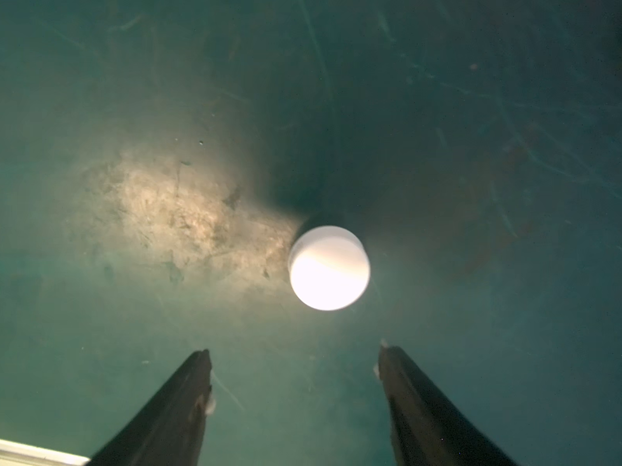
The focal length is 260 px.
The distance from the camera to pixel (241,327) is 15.1 centimeters.
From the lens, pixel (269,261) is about 13.7 centimeters away.
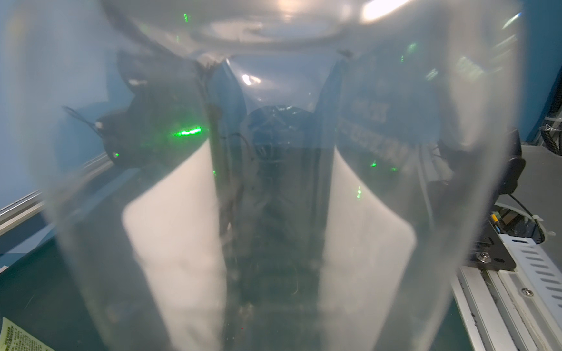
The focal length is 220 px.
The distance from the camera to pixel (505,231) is 33.8 centimeters.
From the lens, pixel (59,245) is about 37.3 centimeters away.
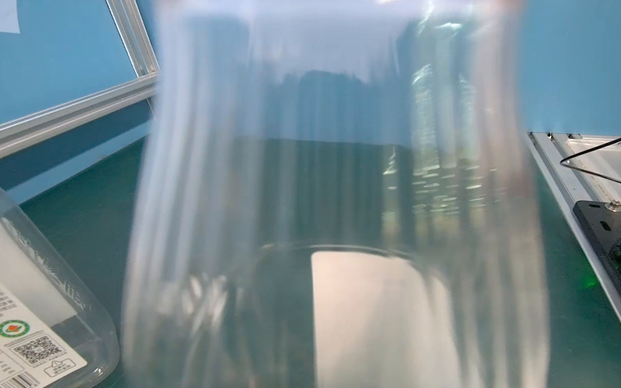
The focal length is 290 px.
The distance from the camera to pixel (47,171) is 47.5 centimeters.
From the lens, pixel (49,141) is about 46.9 centimeters away.
